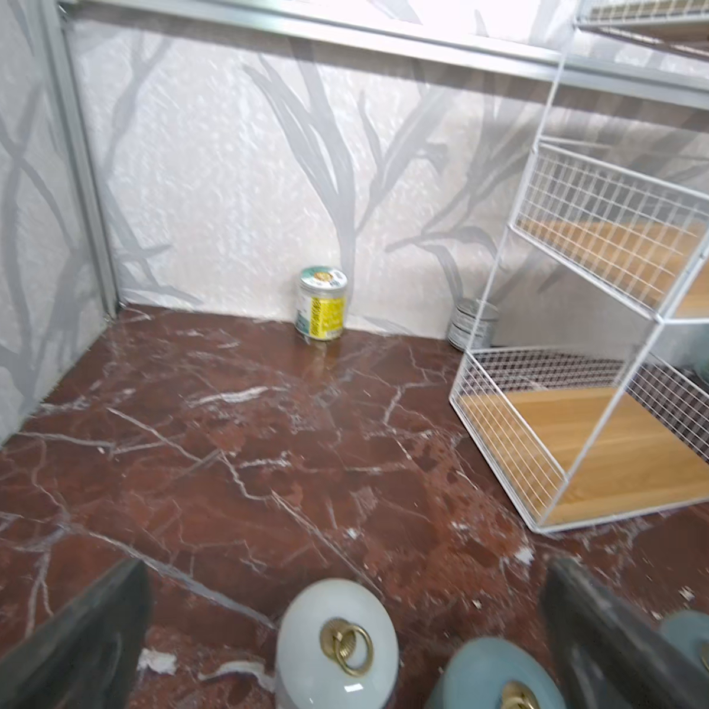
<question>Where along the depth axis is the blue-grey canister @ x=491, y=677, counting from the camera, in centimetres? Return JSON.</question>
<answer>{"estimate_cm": 23.9}</answer>
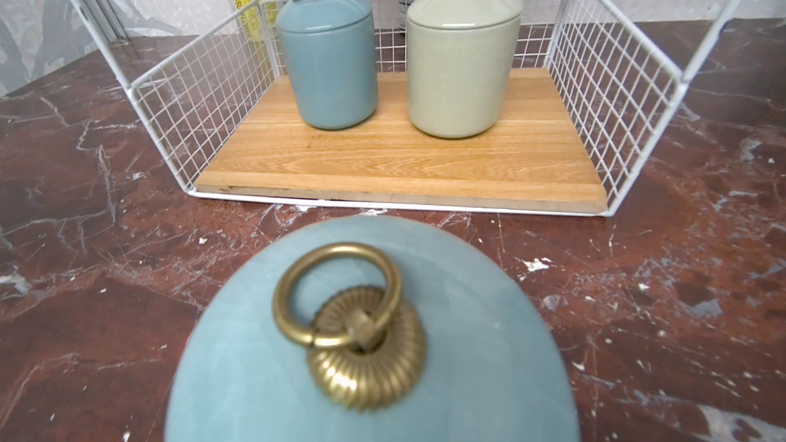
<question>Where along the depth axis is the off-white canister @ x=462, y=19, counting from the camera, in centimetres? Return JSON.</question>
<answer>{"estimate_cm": 19.0}</answer>
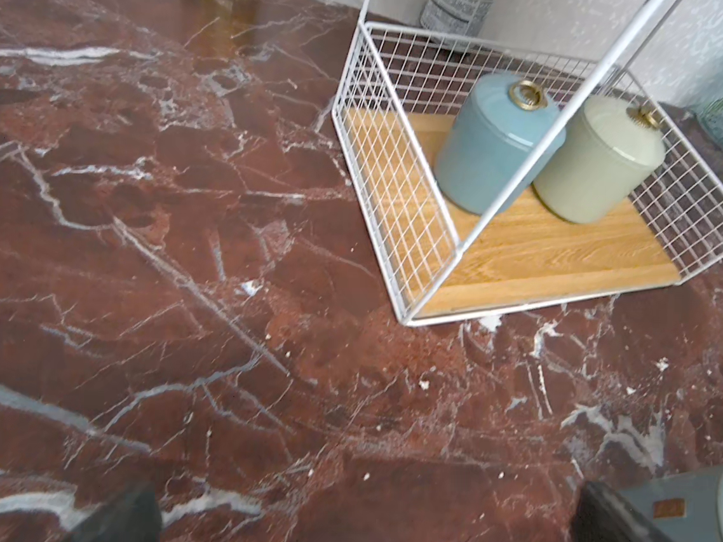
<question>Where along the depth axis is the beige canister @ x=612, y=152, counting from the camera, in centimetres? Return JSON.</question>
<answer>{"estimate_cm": 32.1}</answer>
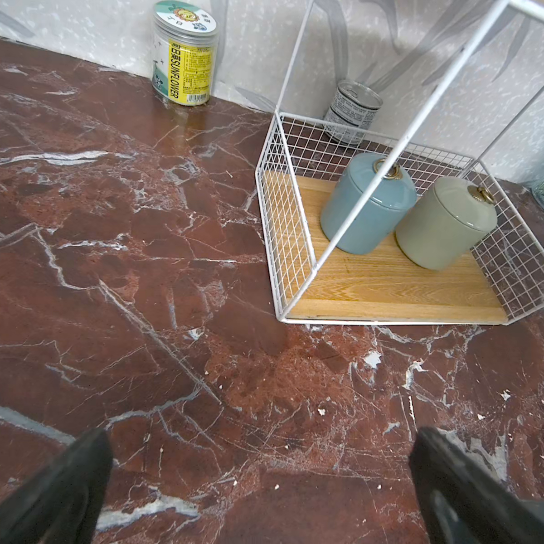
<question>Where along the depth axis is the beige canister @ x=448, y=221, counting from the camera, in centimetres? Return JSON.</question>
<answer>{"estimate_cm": 31.3}</answer>
